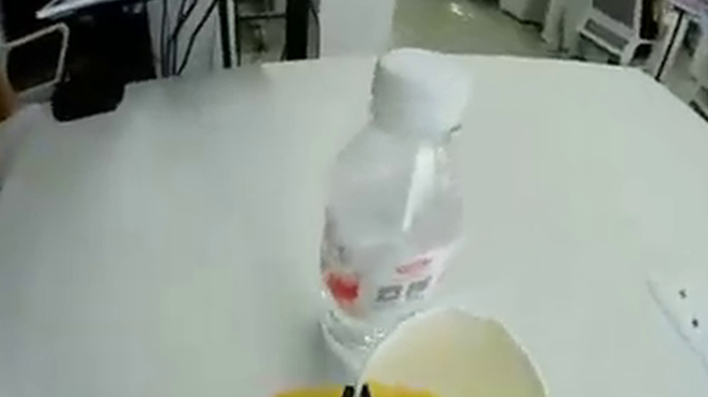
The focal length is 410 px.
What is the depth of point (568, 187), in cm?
38.2
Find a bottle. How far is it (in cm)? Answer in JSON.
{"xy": [392, 238], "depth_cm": 15.1}
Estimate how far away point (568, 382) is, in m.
0.228
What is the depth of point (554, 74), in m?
0.616
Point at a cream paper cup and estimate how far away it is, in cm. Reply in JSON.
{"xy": [452, 353], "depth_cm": 12.7}
